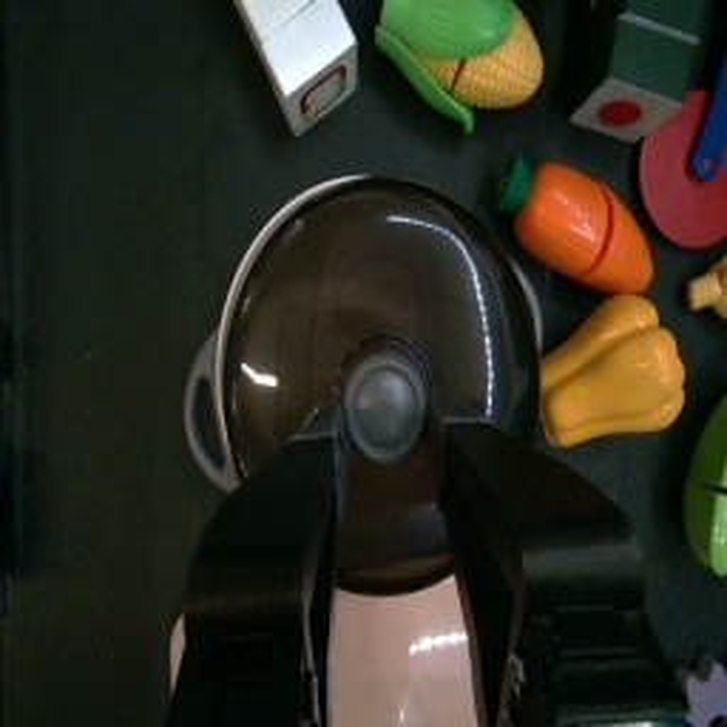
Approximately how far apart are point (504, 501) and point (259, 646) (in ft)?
0.15

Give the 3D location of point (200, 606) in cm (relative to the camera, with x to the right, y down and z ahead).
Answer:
(-2.6, 2.9, 7.0)

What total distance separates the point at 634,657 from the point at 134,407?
0.793 feet

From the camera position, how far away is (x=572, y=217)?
0.700 feet

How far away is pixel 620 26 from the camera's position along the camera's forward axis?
0.21 metres

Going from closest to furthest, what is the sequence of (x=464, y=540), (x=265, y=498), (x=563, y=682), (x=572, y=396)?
(x=563, y=682), (x=265, y=498), (x=464, y=540), (x=572, y=396)

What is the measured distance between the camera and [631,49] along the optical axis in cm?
21.2

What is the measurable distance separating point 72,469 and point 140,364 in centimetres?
5.6

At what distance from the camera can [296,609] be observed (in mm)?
70

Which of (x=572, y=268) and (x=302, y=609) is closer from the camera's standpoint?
(x=302, y=609)

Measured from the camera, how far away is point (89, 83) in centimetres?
24.4

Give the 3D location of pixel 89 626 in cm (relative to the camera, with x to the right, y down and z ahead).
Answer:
(-14.9, 10.7, 23.8)

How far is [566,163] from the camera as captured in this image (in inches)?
9.89

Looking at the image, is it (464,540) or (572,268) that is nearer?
(464,540)

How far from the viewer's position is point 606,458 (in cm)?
24.9

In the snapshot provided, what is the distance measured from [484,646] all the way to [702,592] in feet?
0.74

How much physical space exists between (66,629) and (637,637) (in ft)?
0.90

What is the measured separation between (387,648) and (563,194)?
200 mm

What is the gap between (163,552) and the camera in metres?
0.24

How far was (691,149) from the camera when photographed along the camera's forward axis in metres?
0.24

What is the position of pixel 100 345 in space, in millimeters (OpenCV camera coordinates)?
(-144, -7, 241)

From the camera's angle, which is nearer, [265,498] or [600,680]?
[600,680]

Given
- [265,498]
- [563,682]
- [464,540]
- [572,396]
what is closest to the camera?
[563,682]
